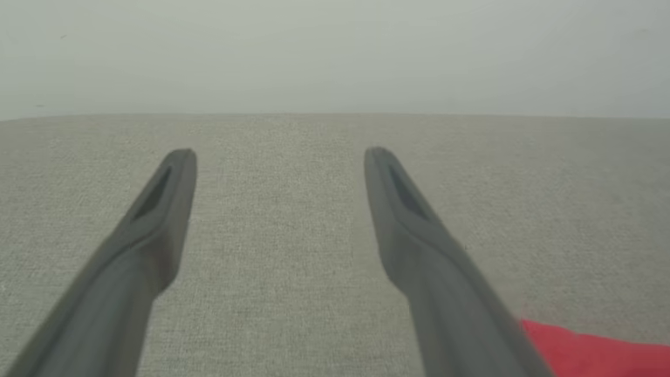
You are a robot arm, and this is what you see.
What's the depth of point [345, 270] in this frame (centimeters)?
29.0
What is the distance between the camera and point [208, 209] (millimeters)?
326
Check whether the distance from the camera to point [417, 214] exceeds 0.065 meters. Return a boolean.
True
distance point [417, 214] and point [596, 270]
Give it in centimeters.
27.3
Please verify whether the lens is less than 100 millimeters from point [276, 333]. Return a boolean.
False
